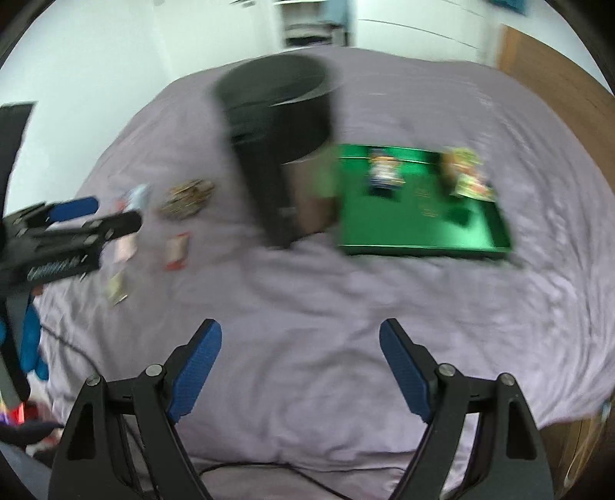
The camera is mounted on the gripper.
What's the range from the camera to the green tray at 423,226? Report lengths in m. 0.331 metres.
What's the range from the camera to the black stand at 277,127? Report lengths in m. 0.174 metres.
What's the range from the camera to the point at 425,362? Report lengths in m. 0.072 metres.
What's the range from the camera to the point at 112,264? Report lengths in m. 0.315 metres.
What's the range from the camera to the point at 321,231? Report lengths in m. 0.340 metres.
What's the range from the camera to the point at 230,392? Report lengths in m. 0.222 metres.
